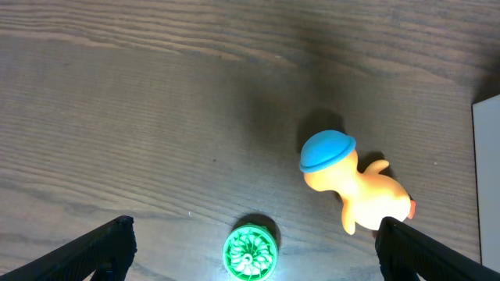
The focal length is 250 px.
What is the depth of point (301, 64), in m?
0.279
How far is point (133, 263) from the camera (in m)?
0.270
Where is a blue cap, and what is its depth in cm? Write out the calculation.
Location: (329, 147)
Endpoints: (301, 159), (352, 137)
Apparent span = √((352 − 301)² + (159 − 137)²) = 56 px
True span ≈ 4.7 cm
Distance from the camera = focal length × true span ÷ apparent span = 250 × 4.7 ÷ 56 = 21.0 cm
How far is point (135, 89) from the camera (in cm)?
30.0
